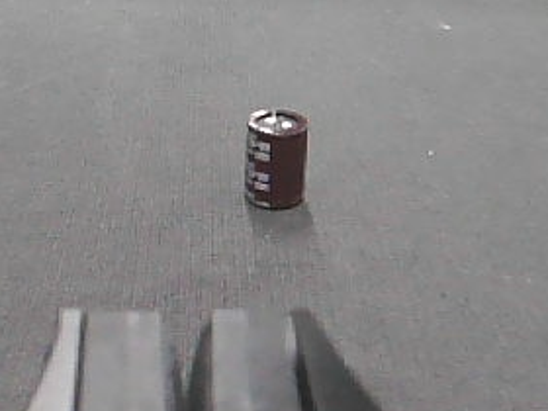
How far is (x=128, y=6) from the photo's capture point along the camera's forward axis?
2.448 ft

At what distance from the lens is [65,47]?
65.5 cm

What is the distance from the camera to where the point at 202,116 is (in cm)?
56.7

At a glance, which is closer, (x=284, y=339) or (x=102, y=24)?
(x=284, y=339)

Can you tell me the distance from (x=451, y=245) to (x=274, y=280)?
90mm

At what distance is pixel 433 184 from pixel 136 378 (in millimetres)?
423

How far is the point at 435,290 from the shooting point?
0.423 metres

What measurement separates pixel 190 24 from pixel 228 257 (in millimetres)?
329

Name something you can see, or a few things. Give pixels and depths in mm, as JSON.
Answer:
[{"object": "cylindrical capacitor", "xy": [274, 159], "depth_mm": 460}]

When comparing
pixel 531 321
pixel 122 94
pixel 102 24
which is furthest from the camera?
pixel 102 24

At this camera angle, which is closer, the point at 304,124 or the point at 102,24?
the point at 304,124

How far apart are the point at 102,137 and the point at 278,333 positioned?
435mm

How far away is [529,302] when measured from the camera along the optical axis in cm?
42.1

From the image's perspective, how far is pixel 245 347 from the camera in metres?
0.106

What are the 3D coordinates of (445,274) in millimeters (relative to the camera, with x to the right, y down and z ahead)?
(74, 30, 434)

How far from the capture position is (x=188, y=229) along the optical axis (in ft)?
1.476

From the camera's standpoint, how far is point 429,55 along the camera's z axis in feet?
2.248

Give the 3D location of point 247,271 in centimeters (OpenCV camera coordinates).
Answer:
(-1.1, 2.8, 42.3)
